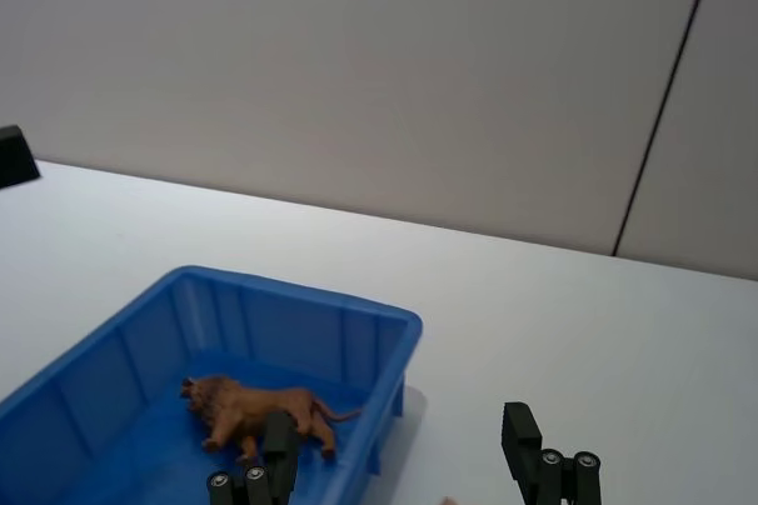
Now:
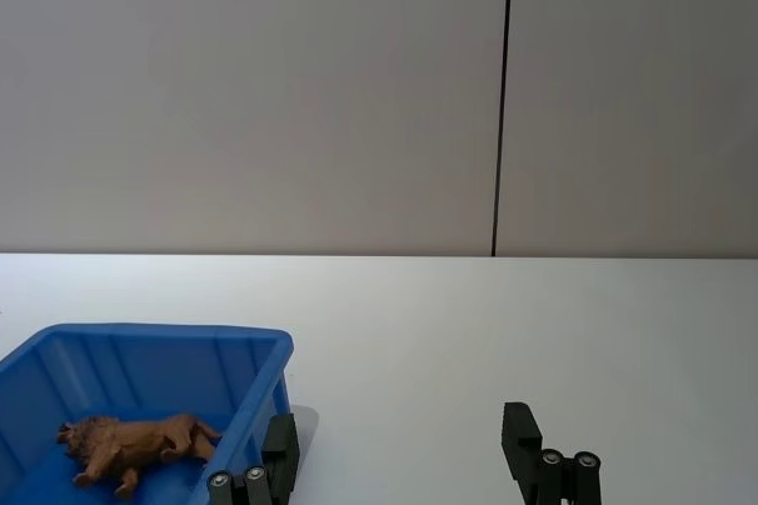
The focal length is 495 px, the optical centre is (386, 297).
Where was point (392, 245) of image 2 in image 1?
[507, 226]
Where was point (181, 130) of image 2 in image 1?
[313, 76]
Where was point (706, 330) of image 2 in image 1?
out of view
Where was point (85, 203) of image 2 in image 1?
[206, 136]
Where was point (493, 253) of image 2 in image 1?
[615, 251]
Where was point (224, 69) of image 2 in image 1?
[369, 16]
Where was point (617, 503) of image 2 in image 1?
out of view
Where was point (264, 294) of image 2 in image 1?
[372, 258]
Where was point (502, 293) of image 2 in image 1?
[623, 299]
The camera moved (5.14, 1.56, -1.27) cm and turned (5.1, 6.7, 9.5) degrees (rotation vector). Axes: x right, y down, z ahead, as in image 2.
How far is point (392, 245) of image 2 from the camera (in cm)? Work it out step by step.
In image 1: (507, 226)
Lens distortion: small
Without the rotation = (507, 226) rotated by (-5.1, -6.7, -9.5) degrees = (437, 258)
Disparity in x = 437 - 392 = 45 px
Pixels from centre = 437 - 386 = 51 px
Depth = (focal length * move right - pixels from centre * move ahead) / disparity = (495 * 5.14 - 51 * (-1.27)) / 45 = (2544.3 - (-64.77)) / 45 = 2609.07 / 45 = 58.0 cm
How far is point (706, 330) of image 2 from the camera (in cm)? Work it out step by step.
In image 1: out of view, so can't triangulate
Depth: about 41.6 cm
